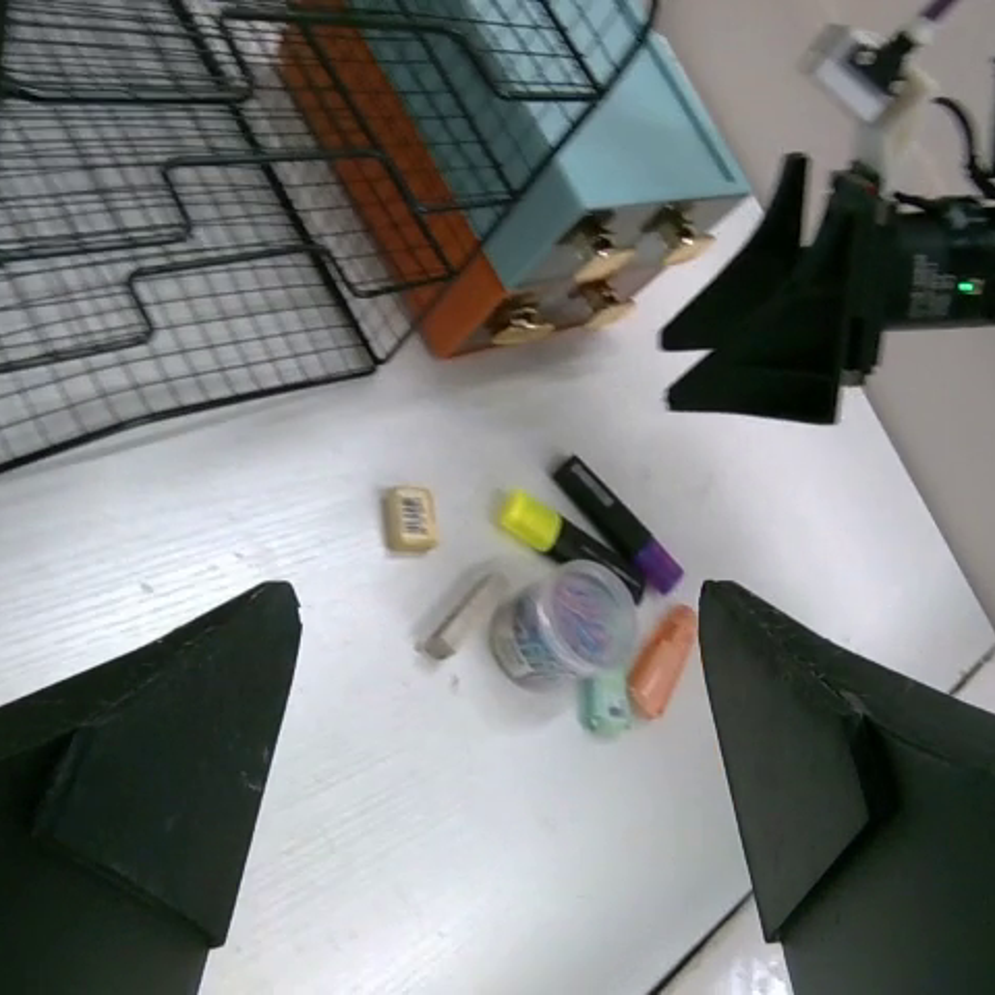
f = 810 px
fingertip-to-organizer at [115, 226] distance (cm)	36
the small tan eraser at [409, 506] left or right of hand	left
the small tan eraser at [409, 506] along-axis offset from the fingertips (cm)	19
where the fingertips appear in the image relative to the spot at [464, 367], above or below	below
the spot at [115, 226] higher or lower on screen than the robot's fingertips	higher
